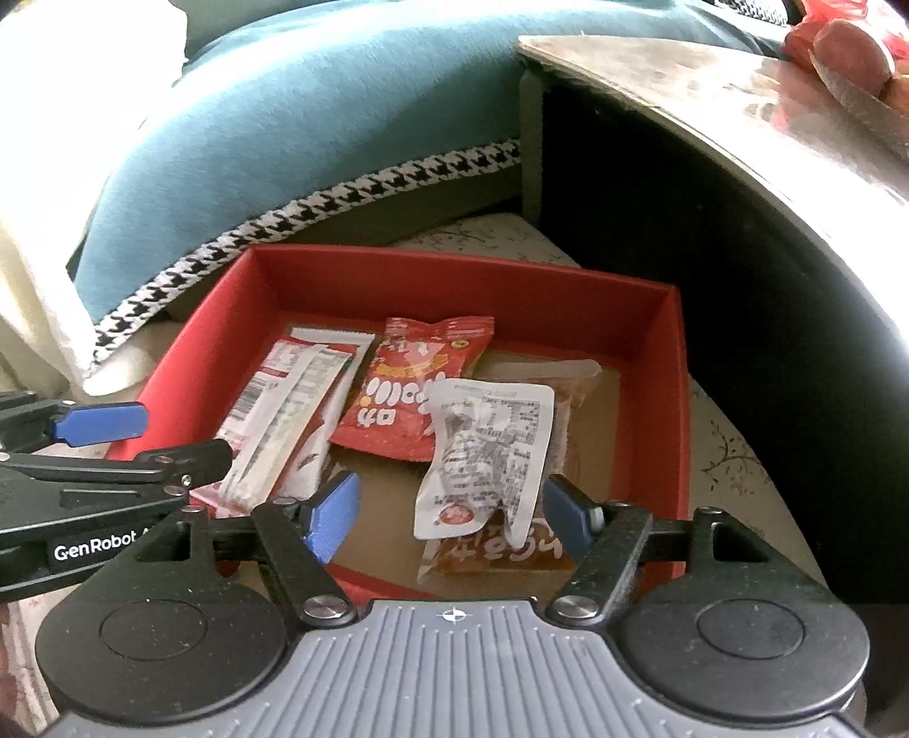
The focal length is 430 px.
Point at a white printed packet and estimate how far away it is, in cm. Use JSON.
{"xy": [493, 429], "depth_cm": 20.4}
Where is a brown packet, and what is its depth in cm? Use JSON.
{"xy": [481, 552], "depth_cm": 18.6}
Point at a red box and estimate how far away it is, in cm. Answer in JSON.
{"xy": [547, 311], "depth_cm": 24.2}
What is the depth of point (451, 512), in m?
0.186
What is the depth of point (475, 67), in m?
0.239
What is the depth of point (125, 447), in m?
0.177
